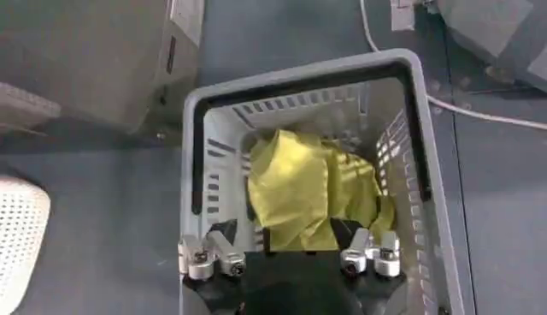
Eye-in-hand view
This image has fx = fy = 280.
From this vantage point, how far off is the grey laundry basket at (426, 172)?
The grey laundry basket at (426, 172) appears at a camera distance of 0.261 meters.
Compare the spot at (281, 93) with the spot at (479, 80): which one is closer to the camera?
Out of the spot at (281, 93) and the spot at (479, 80), closest to the camera is the spot at (281, 93).
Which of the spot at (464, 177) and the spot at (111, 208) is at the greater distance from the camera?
Checking the spot at (464, 177) against the spot at (111, 208), the farther from the camera turns out to be the spot at (111, 208).
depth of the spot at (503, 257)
In this image, the depth of the spot at (503, 257) is roughly 0.389 meters.
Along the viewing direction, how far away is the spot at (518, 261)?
The image puts the spot at (518, 261) at a depth of 0.384 meters.
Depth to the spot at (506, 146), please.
The image puts the spot at (506, 146) at a depth of 0.409 meters.
